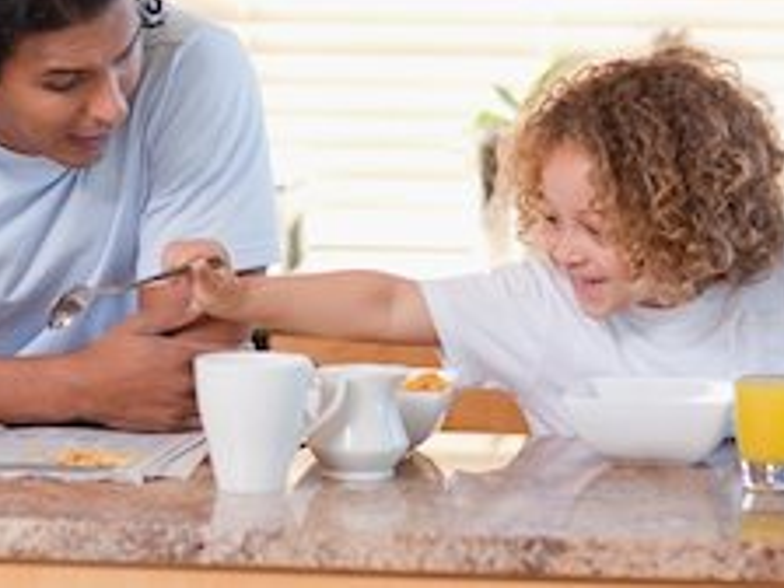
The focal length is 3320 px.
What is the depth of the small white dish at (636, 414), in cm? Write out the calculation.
Opposite edges: (562, 413), (732, 415)
True size: about 13.8 cm
Size in pixels = sqrt((732 - 562)^2 + (415 - 413)^2) = 170 px
Depth = focal length * true size / size in pixels = 3320 * 13.8 / 170 = 269.5 cm
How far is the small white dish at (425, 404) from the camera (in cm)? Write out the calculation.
Opposite edges: (417, 368), (417, 449)
True size: about 6.6 cm
Size in pixels = 449 - 368 = 81 px
Depth = focal length * true size / size in pixels = 3320 * 6.6 / 81 = 270.5 cm
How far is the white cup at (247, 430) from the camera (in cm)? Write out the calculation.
Opposite edges: (254, 350), (254, 495)
True size: about 11.0 cm
Size in pixels = 495 - 350 = 145 px
Depth = focal length * true size / size in pixels = 3320 * 11.0 / 145 = 251.9 cm
